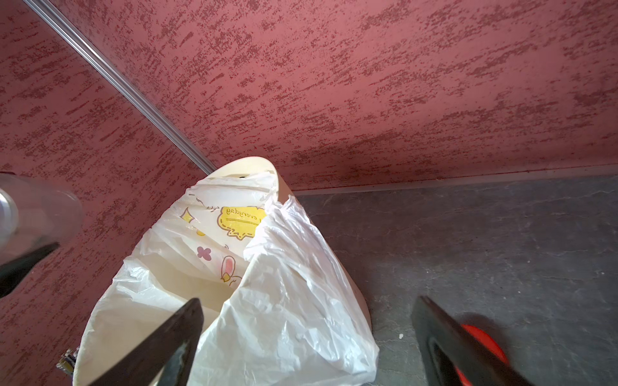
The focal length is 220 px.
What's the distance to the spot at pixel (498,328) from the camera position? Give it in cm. 28.1 centimeters
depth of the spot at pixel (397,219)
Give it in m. 0.458 meters
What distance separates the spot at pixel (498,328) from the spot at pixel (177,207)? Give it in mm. 472 millimeters
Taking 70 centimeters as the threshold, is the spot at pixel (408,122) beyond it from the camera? no
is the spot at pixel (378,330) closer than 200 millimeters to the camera no
